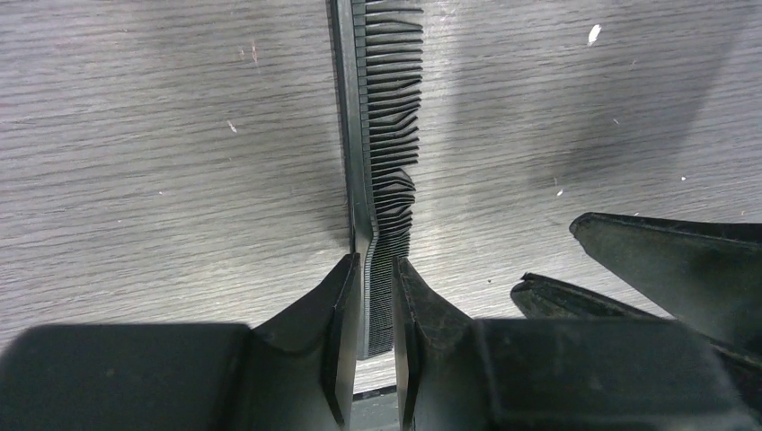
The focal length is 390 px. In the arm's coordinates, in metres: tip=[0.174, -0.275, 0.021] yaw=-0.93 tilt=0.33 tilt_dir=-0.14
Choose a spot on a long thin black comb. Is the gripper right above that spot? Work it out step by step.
Long thin black comb: at (376, 30)
Where the gripper would land: (369, 253)
Error right in the picture: about 0.003 m
Error up in the picture: about 0.081 m
Picture right, in the arm's axes = (cos(yaw), sin(yaw)) = (cos(-0.93), sin(-0.93)) = (0.598, -0.802)
Picture up, in the arm's axes = (-sin(yaw), cos(yaw)) = (0.802, 0.598)
Move = error right * picture right + error up * picture up = 0.003 * (0.598, -0.802) + 0.081 * (0.802, 0.598) = (0.067, 0.046) m
Target = tip + move = (0.174, -0.275) + (0.067, 0.046) = (0.241, -0.229) m
Distance to move = sqrt(0.067^2 + 0.046^2) = 0.081 m
Lined up (within 0.02 m)? 0.081 >= 0.02, so no
